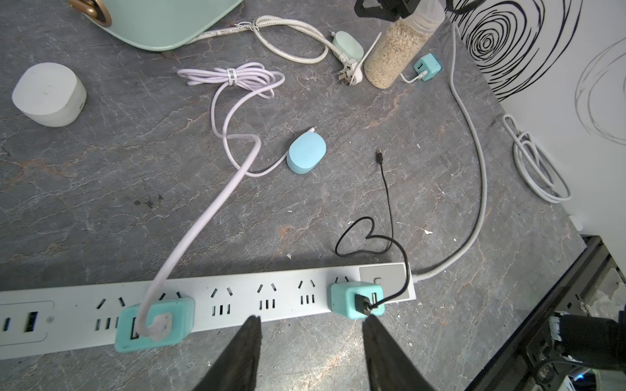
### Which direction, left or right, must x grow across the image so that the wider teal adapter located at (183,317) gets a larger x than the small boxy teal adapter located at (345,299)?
left

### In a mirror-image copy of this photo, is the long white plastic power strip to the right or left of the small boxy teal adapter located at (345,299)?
right

